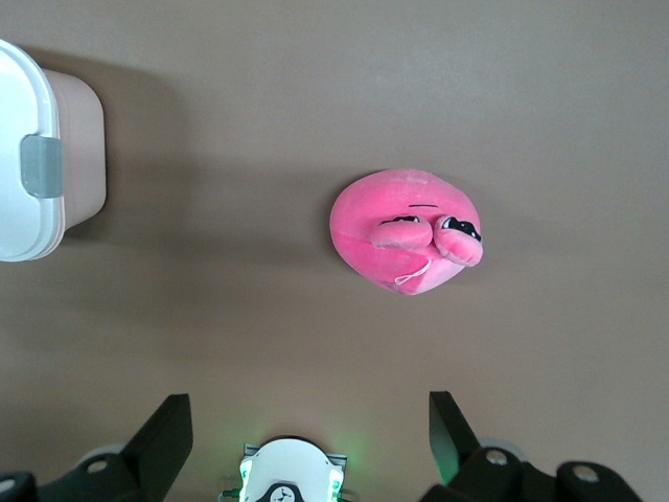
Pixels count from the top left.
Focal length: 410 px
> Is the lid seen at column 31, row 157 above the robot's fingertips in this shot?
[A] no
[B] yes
B
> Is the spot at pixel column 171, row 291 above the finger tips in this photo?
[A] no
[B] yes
B
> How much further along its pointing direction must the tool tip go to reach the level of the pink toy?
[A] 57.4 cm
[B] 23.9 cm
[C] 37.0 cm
B
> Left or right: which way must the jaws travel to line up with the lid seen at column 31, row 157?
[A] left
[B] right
A
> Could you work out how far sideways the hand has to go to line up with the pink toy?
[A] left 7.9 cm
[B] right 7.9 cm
B
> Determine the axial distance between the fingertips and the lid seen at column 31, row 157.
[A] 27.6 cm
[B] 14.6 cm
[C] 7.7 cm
A
